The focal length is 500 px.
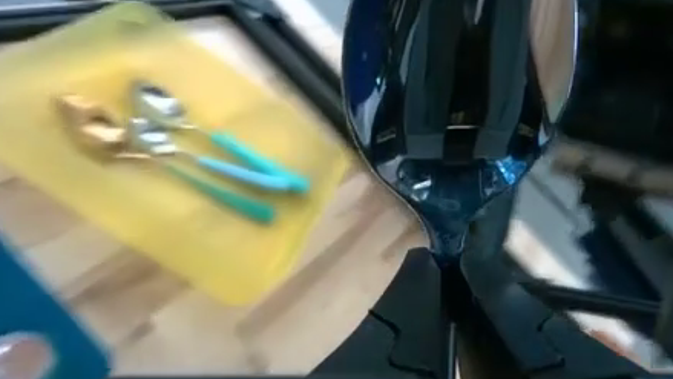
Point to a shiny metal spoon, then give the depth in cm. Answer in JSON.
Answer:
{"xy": [459, 40], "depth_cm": 8.8}

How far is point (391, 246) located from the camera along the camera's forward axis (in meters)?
0.559

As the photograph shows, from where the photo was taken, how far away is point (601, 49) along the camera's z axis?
0.186 meters

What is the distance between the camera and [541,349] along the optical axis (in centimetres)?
6.1

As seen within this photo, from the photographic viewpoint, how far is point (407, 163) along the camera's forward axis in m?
0.098

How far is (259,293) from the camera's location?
17.36 inches

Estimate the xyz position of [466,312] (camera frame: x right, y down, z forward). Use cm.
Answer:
(2.2, 2.1, 8.2)

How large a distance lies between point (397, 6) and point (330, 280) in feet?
1.368

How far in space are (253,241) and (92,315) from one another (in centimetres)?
14.4

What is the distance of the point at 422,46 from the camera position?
0.296 feet

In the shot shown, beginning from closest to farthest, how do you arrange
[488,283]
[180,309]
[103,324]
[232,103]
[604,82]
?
[488,283] < [604,82] < [103,324] < [180,309] < [232,103]

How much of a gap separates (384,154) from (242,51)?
1.856 feet

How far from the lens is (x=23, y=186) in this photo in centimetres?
39.8

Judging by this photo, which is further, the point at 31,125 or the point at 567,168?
the point at 31,125

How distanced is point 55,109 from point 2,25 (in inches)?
3.50

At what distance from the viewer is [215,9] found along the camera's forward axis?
63.9cm

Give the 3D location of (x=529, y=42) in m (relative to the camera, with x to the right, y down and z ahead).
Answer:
(0.036, -0.027, 0.088)

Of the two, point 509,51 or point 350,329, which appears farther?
point 350,329
